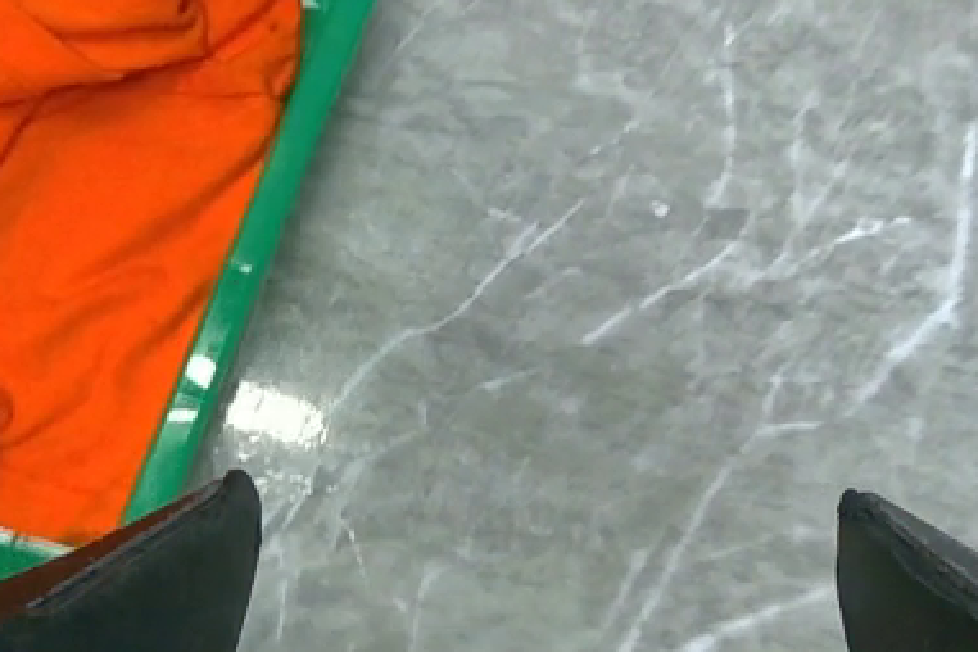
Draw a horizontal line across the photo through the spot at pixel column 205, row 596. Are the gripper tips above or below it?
above

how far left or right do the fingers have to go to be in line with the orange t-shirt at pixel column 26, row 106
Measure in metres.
0.175 left

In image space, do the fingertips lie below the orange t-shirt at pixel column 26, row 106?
yes

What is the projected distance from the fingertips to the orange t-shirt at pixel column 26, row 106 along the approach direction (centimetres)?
18.9

